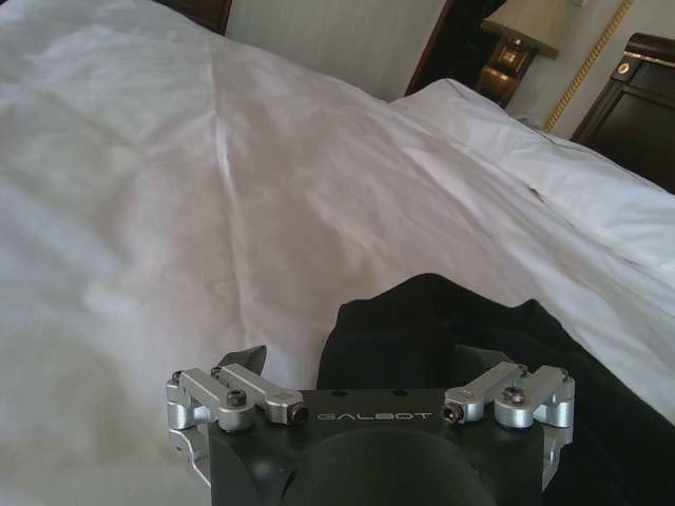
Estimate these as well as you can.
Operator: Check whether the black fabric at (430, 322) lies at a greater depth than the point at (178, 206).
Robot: nope
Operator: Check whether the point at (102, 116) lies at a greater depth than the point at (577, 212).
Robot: nope
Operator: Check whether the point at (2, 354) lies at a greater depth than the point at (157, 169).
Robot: nope
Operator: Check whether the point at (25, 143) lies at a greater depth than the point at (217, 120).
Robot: nope
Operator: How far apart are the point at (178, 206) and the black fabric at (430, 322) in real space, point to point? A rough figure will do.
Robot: about 20 cm
